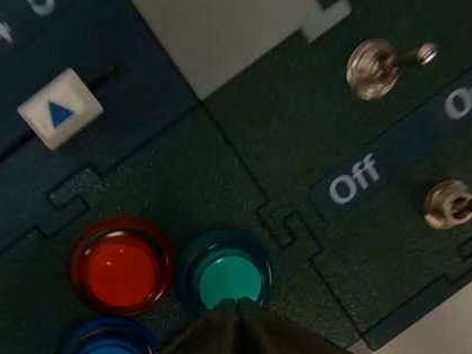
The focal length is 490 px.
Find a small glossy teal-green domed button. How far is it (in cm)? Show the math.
Pixel: (232, 279)
Edges: (198, 285), (260, 274)
Span in pixels = √((260 - 198)² + (285 - 274)²) = 63 px
Physical span ≈ 2.0 cm
Distance from the camera = focal length · physical span / span in pixels = 490 · 2.0 / 63 = 15.6 cm
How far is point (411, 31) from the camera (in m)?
0.151
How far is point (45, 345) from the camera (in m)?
0.159
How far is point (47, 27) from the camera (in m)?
0.135
